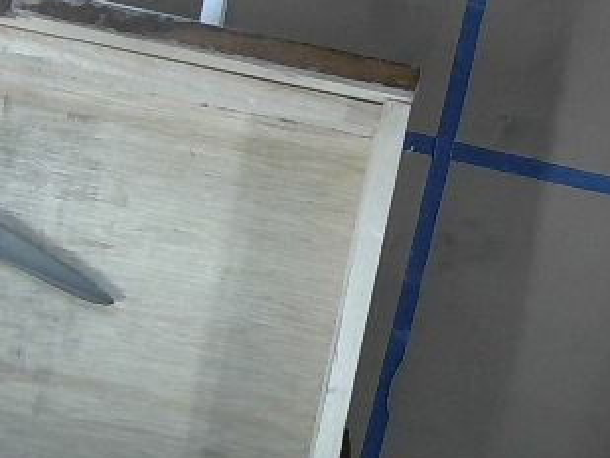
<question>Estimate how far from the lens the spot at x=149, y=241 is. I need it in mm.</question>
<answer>About 381 mm.</answer>
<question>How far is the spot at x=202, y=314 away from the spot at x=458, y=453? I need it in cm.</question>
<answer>I get 19.7 cm.</answer>
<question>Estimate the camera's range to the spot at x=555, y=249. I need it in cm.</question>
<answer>48.5 cm.</answer>
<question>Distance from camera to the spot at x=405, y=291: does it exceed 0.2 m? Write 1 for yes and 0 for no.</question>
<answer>1</answer>
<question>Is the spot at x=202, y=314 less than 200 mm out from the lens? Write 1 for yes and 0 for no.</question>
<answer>0</answer>
